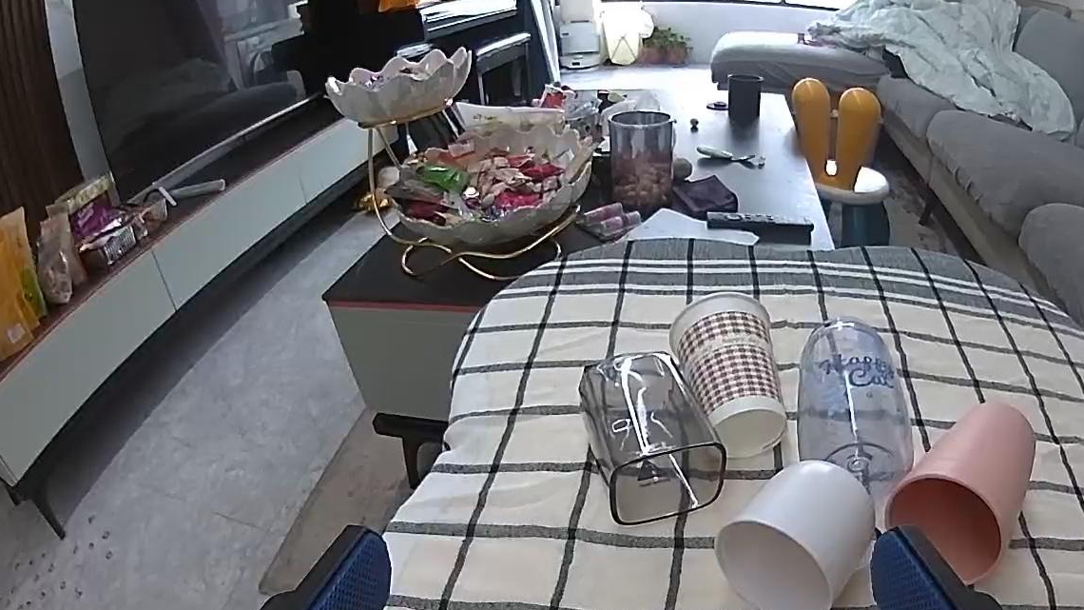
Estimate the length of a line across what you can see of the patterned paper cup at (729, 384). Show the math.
True size ≈ 11.1 cm
Endpoints: (713, 295), (742, 457)
Size in the image = √((742 - 713)² + (457 - 295)²) = 165 px
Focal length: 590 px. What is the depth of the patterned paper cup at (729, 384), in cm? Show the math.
Depth = focal length × true size / size in the image = 590 × 11.1 / 165 = 39.7 cm
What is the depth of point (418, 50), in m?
2.11
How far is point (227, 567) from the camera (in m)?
0.84
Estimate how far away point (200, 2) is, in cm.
129.5
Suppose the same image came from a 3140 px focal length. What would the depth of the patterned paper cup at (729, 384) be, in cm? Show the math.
Depth = focal length × true size / size in the image = 3140 × 11.1 / 165 = 211.2 cm
